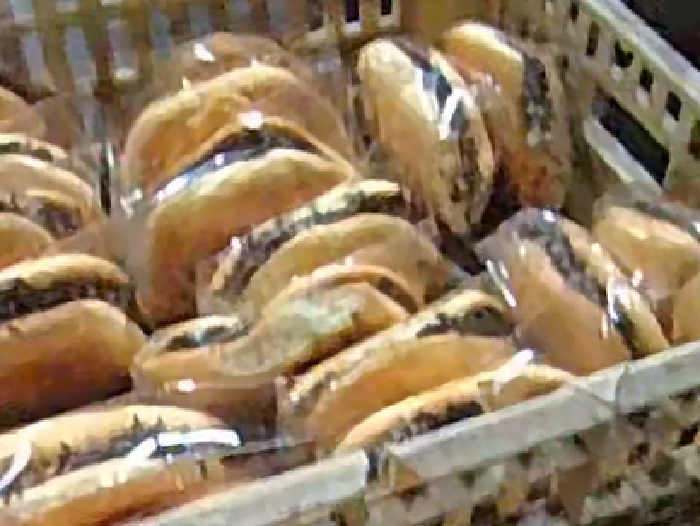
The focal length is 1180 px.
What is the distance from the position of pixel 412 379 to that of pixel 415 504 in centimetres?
8.0

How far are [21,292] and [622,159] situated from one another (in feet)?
1.073

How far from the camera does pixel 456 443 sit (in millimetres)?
409

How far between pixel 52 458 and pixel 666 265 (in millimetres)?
288

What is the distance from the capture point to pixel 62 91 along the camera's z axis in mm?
715

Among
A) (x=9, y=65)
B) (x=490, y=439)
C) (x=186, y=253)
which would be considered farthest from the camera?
(x=9, y=65)

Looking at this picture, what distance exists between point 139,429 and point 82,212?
0.544 feet

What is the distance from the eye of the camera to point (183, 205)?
62.3 cm

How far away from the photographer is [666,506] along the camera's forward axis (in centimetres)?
52.4

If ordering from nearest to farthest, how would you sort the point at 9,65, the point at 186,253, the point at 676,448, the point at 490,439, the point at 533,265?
the point at 490,439, the point at 676,448, the point at 533,265, the point at 186,253, the point at 9,65

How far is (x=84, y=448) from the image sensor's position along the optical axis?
48.6 cm

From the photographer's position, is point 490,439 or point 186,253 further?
point 186,253

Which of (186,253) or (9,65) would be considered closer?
(186,253)

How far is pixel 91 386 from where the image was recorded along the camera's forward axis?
56.9 centimetres

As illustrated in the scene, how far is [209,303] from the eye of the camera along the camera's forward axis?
0.602m

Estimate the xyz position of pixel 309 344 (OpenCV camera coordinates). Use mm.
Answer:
(-18, 37, 539)

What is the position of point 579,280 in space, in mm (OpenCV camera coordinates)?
(107, 8, 545)

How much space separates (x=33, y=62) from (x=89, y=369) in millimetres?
221

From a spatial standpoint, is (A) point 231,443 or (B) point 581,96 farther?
(B) point 581,96

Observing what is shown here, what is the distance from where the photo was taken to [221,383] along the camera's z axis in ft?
1.717

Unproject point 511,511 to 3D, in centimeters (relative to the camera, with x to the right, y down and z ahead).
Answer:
(6.6, 10.1, 47.1)

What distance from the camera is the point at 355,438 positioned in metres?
0.482

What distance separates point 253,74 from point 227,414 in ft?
0.771
